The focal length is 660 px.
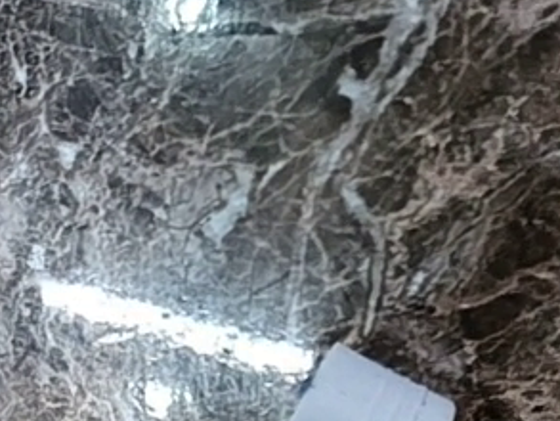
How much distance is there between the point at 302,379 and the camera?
118 mm

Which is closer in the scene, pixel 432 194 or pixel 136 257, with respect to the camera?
pixel 432 194

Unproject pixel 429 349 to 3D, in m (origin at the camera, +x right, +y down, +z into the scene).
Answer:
(0.025, 0.024, 0.108)

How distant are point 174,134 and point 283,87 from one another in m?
0.02

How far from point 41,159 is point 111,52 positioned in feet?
0.09

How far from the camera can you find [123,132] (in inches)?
4.86

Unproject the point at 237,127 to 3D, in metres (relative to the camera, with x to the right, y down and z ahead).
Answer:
(-0.007, -0.015, 0.115)

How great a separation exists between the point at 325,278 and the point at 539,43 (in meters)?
0.05

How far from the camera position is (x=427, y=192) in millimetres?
104

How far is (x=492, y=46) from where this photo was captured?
0.10m

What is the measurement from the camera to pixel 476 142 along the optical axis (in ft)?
0.33

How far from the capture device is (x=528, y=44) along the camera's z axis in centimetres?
9.5

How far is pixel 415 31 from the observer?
101 millimetres

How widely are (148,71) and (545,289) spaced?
8.1 centimetres

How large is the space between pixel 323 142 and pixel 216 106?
0.068 feet

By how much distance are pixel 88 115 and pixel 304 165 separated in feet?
0.15

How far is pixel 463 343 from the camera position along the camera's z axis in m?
0.11

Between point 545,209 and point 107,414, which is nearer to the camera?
point 545,209

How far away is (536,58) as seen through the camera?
0.311 feet

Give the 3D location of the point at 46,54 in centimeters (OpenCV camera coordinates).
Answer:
(-4.9, -3.1, 12.8)
